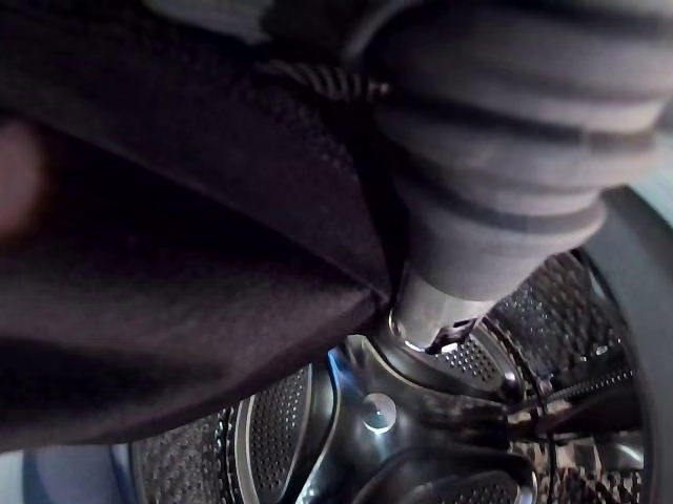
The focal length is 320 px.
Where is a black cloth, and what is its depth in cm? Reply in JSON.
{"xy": [153, 286], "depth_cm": 5.9}
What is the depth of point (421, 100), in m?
0.05
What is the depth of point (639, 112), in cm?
4.5
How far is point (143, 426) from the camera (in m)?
0.07
